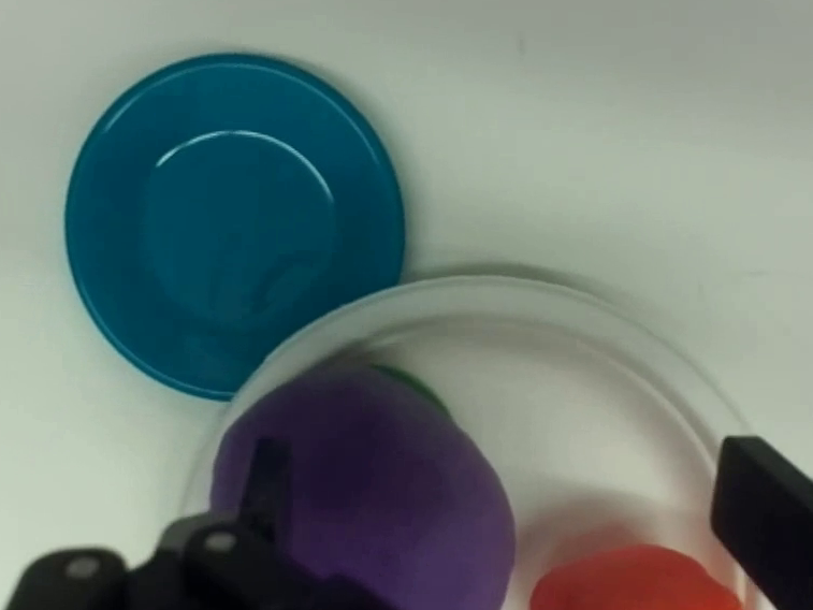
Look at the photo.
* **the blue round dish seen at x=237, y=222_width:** 4 inches
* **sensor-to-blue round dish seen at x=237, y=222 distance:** 9 inches
